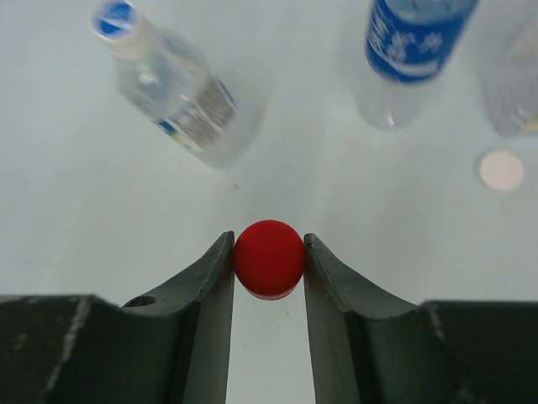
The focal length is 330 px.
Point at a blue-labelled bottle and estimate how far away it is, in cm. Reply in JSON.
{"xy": [414, 35], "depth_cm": 20.5}
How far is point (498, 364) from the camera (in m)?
0.03
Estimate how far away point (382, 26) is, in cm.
21.4
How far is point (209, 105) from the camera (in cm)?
26.2
